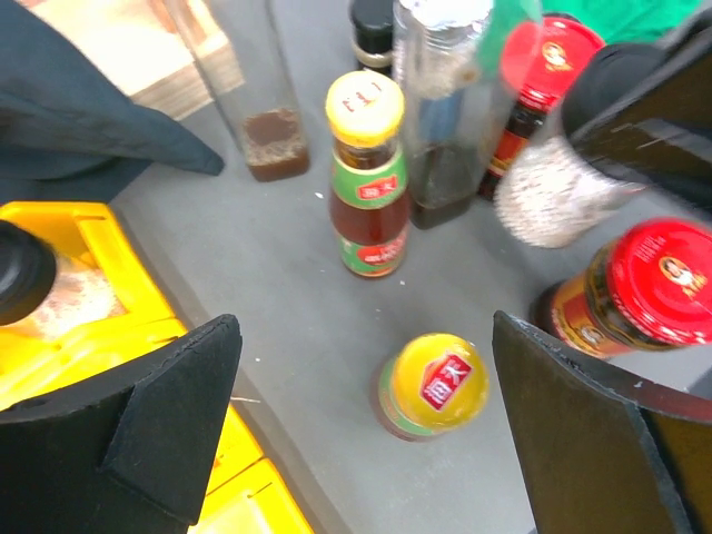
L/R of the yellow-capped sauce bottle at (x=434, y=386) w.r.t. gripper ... right
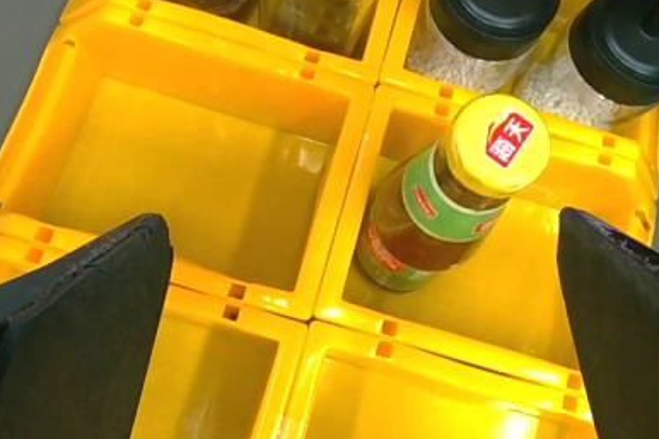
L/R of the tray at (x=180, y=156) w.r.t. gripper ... left
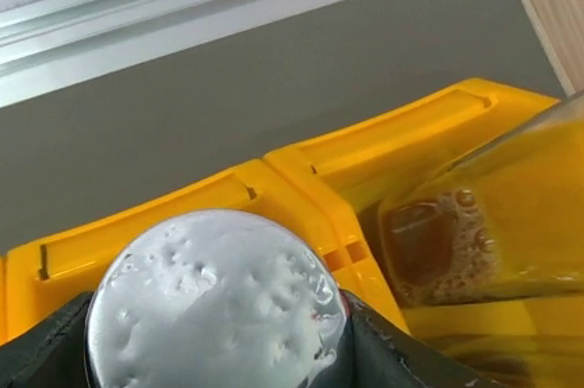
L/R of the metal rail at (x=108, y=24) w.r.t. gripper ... left
